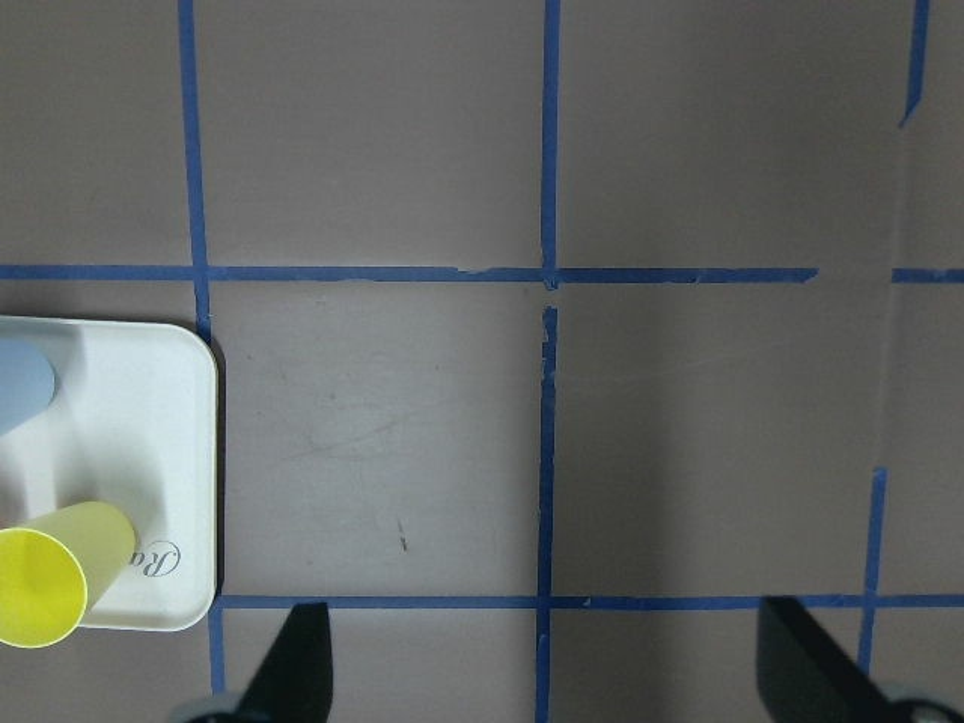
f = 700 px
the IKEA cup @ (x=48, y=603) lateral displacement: left by 30.1 cm
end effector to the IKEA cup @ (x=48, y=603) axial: 28.6 cm
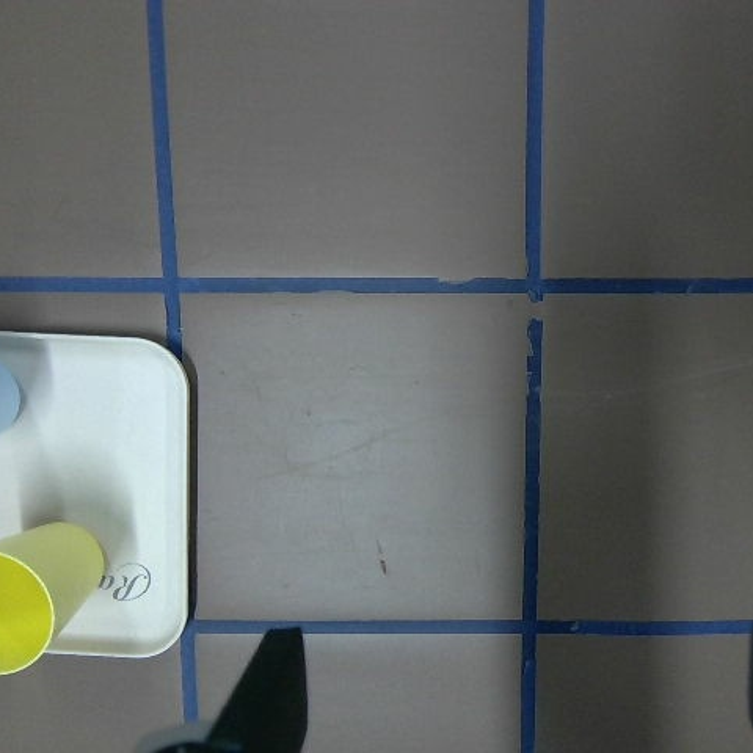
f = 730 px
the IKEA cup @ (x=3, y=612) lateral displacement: left by 31.1 cm
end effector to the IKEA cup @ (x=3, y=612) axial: 29.5 cm
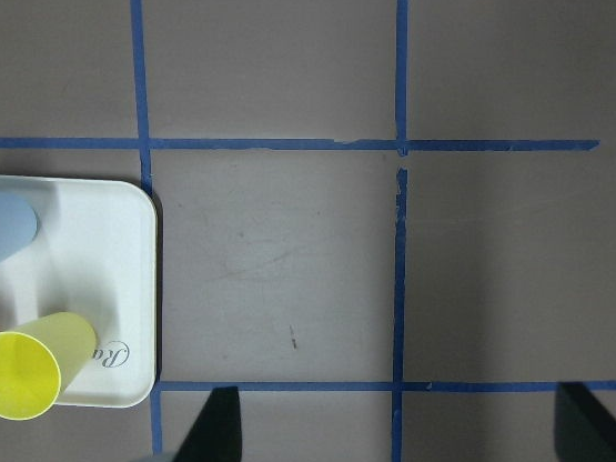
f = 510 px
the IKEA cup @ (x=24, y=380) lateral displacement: left by 30.5 cm
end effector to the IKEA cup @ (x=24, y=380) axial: 28.2 cm
